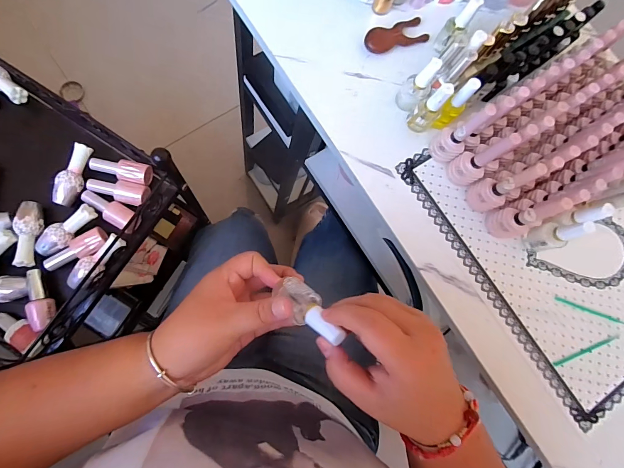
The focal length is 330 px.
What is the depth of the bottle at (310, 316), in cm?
27.5
